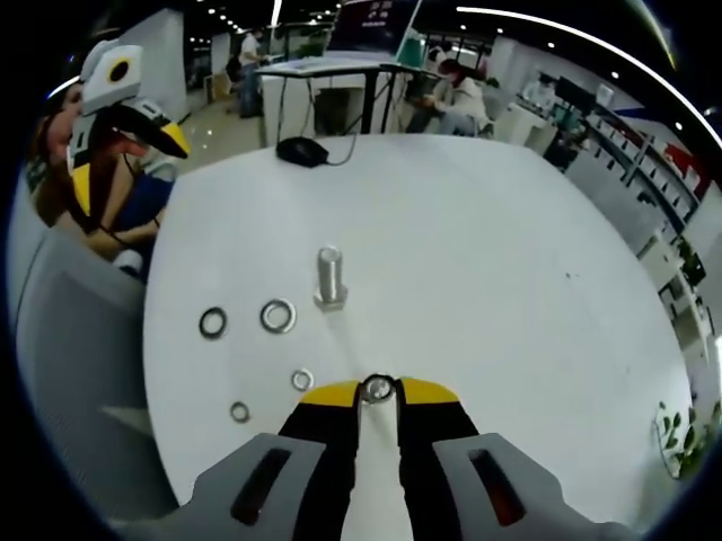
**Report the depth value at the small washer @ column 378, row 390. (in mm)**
In camera coordinates, the small washer @ column 378, row 390 has a depth of 123 millimeters.

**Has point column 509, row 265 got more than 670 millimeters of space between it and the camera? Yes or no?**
no

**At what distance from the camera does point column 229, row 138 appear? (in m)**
The estimated depth of point column 229, row 138 from the camera is 2.138 meters.

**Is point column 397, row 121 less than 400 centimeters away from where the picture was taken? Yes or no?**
yes

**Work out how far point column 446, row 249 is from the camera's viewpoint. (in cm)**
From where the picture was taken, point column 446, row 249 is about 29.1 centimeters away.

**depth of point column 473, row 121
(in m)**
Point column 473, row 121 lies at roughly 1.604 meters from the camera.

